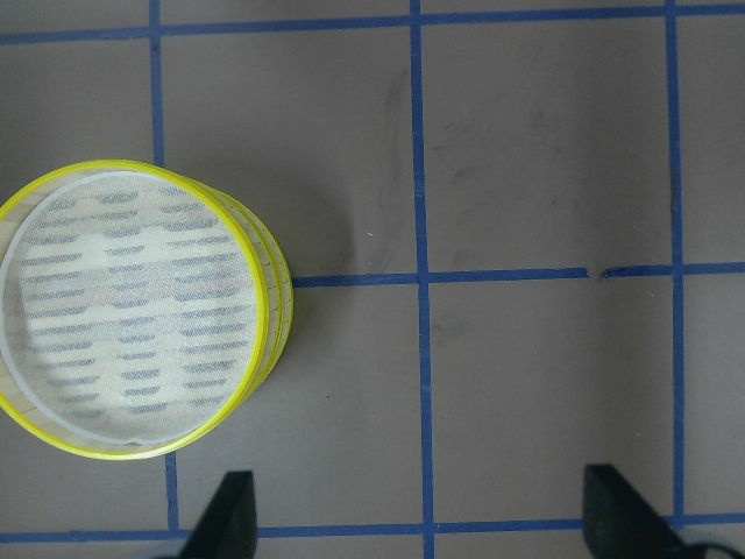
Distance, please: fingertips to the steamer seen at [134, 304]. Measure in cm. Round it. I'd put it at 33 centimeters.
